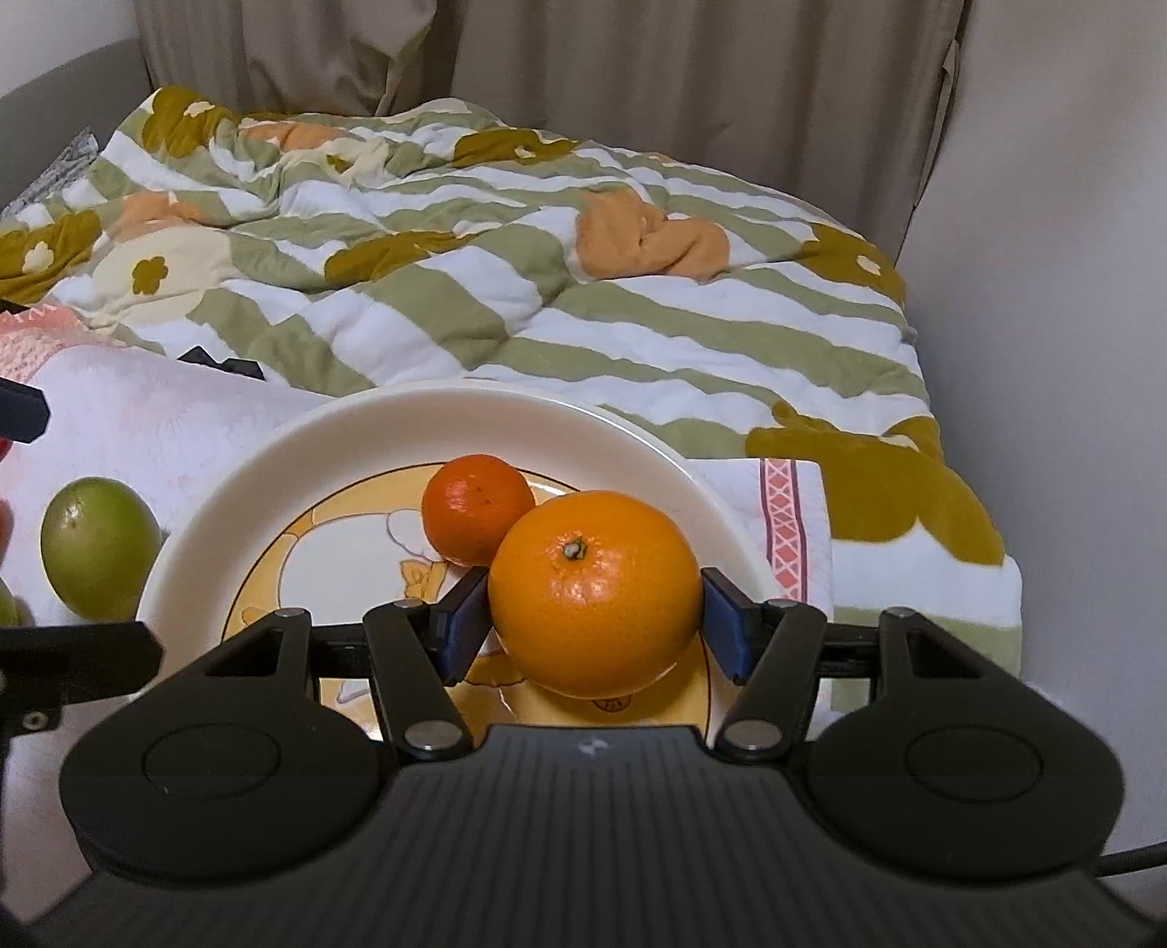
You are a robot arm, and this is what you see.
Depth from the camera, the large orange near (593, 591) as reference: is the tiny mandarin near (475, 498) farther or closer?
Farther
Would you say the large orange near (593, 591) is narrower than 7 centimetres? Return a boolean.
True
